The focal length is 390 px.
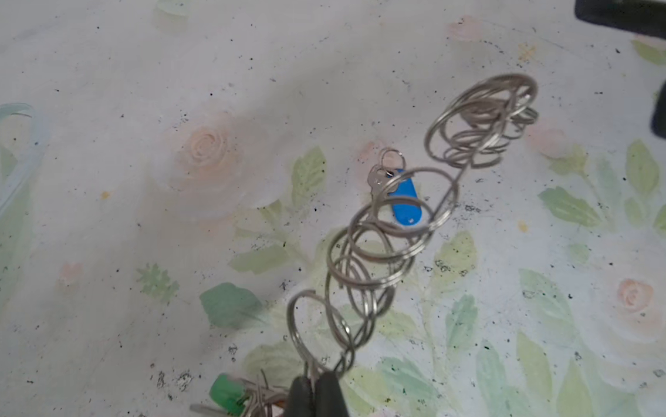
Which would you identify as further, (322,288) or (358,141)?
(358,141)

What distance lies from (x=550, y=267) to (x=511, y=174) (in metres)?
0.078

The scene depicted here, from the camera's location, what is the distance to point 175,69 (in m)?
0.358

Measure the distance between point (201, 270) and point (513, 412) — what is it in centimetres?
24.8

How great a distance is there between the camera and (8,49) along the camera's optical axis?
349 mm

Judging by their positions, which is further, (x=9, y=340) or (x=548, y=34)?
(x=548, y=34)

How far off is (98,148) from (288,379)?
0.779ft

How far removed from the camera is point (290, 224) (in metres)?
0.325

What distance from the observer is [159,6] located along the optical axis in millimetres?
378

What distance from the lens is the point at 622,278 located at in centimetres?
33.7

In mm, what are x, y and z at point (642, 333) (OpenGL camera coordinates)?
(238, -88, -325)

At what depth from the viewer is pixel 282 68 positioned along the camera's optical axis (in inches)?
14.51

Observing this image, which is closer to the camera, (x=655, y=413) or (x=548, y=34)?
(x=655, y=413)

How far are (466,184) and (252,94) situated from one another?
0.207 metres

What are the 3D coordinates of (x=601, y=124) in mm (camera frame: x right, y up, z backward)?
(253, 76, -380)

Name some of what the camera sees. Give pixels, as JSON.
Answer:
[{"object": "blue key", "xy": [404, 201]}]

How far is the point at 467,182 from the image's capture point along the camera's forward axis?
0.350 metres

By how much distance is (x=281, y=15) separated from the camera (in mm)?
387
